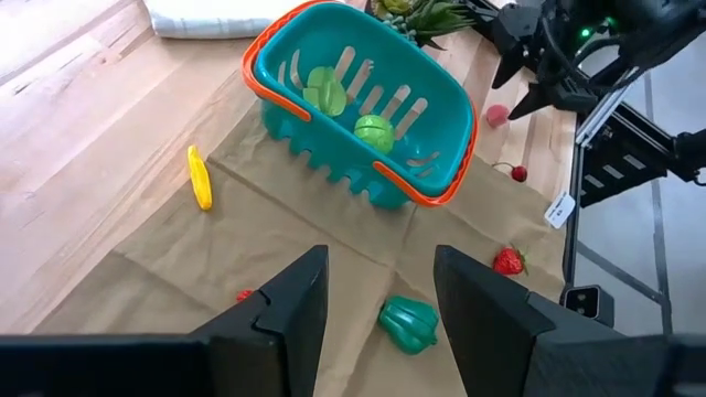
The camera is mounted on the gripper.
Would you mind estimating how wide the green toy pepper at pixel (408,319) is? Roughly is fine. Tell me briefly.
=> Approximately 2 inches.
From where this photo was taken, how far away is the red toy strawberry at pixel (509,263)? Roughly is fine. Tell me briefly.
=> 17 inches.
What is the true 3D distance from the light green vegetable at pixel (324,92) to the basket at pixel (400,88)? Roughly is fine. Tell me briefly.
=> I'd say 4 inches.
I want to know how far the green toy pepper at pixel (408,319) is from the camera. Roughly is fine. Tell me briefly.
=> 13 inches, roughly.
